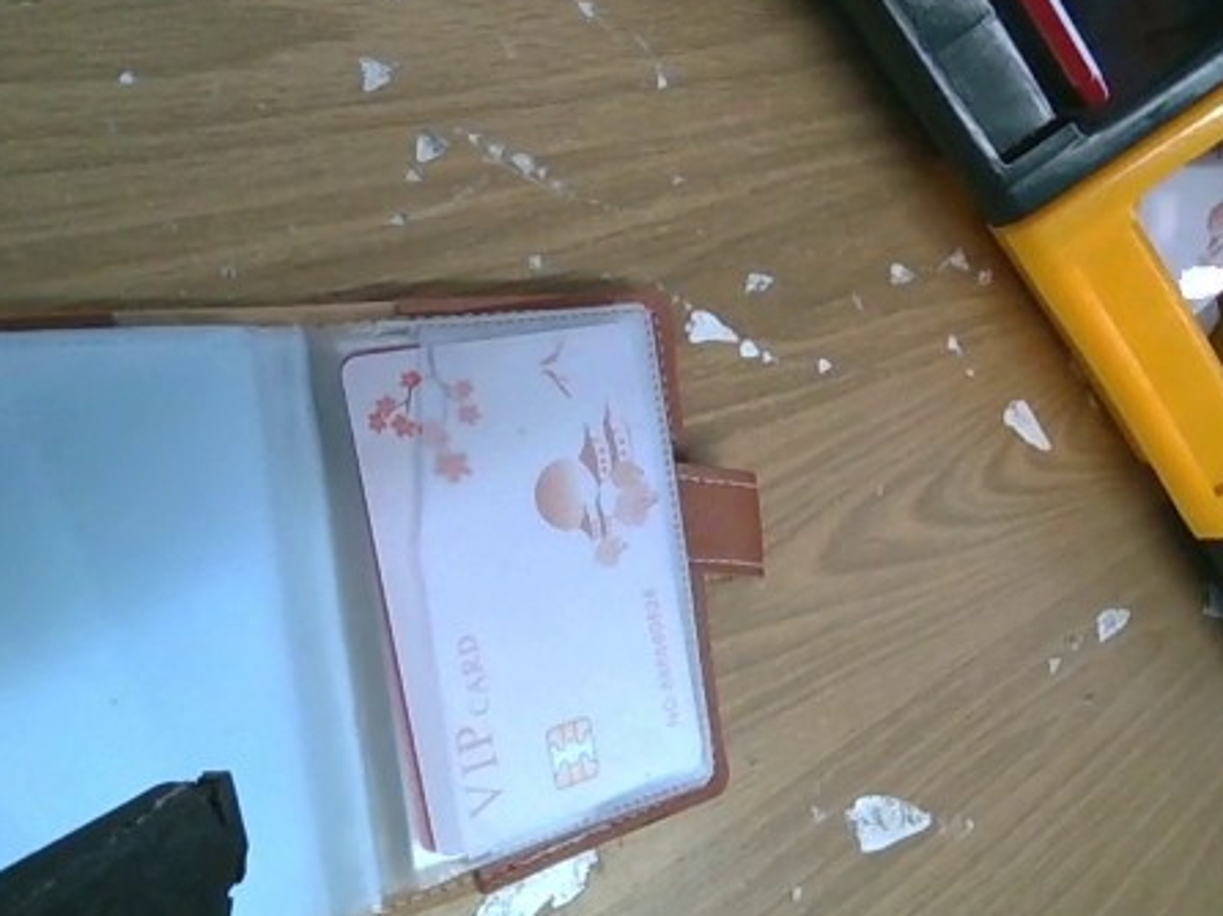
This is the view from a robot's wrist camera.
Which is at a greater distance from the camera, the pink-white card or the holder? the pink-white card
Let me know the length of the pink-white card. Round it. around 10 cm
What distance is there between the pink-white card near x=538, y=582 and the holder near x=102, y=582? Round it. around 7 cm
